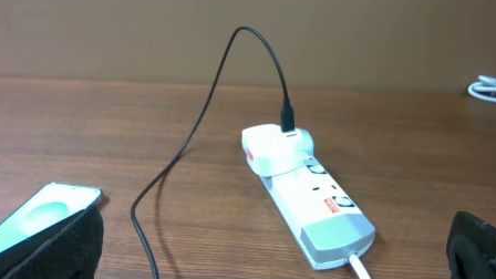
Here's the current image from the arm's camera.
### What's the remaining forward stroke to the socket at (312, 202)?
approx. 19.8 cm

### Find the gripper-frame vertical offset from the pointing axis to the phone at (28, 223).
17.7 cm down

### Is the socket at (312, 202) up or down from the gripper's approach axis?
down

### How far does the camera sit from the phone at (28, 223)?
approx. 33.6 cm

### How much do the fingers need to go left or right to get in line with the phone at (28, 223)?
23.5 cm to the left

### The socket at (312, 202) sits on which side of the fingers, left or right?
right

